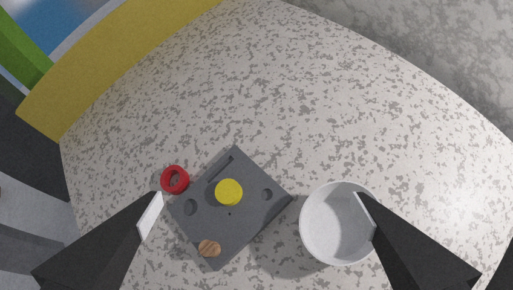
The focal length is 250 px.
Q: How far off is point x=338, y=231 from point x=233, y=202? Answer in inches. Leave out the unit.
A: 6
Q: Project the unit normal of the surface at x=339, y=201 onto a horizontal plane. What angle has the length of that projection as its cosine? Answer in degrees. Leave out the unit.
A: 90
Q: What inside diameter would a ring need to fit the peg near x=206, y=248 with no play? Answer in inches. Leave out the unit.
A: 1
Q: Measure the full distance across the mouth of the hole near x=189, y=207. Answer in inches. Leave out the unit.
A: 1
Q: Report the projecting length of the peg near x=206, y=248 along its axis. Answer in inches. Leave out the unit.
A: 1
